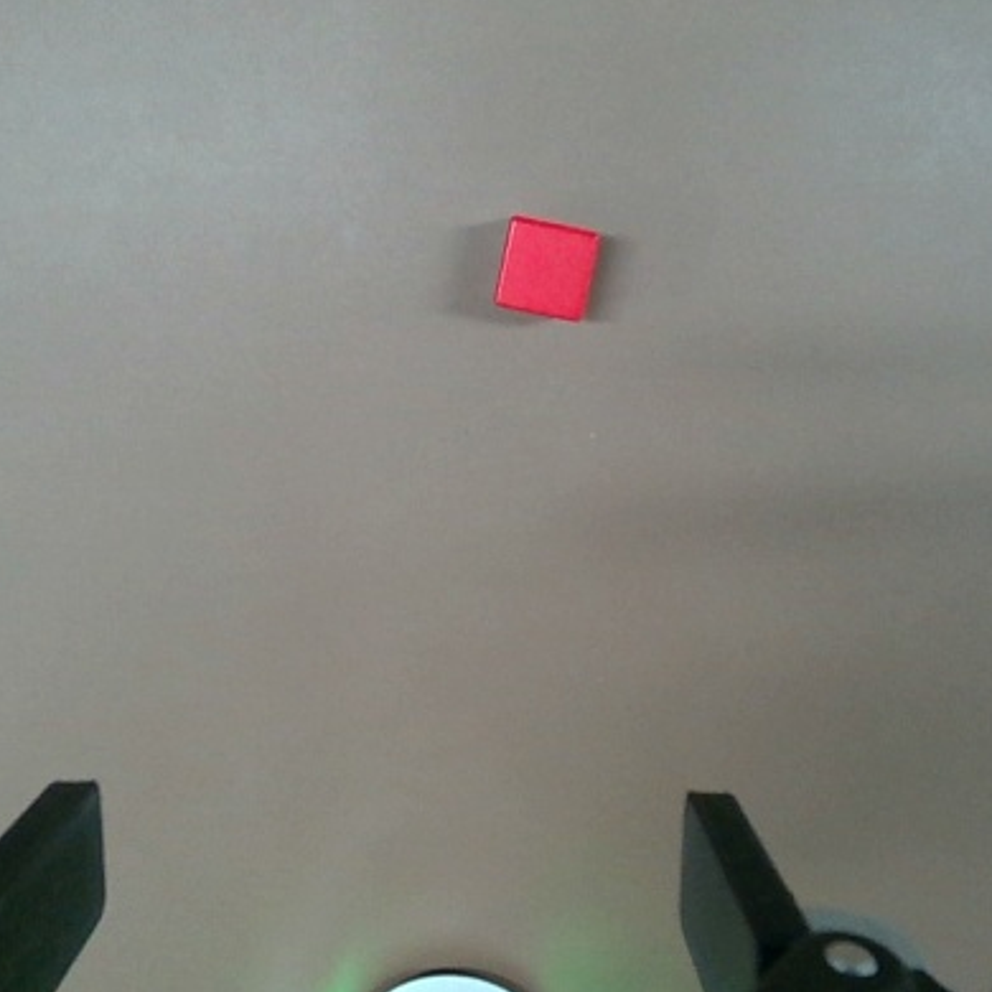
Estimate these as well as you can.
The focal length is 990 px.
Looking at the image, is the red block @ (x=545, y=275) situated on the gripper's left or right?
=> right
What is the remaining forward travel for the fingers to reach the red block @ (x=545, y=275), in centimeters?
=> 40
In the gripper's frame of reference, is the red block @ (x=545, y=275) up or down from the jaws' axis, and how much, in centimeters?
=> up by 14
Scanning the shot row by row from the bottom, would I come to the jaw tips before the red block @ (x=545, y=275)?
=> yes
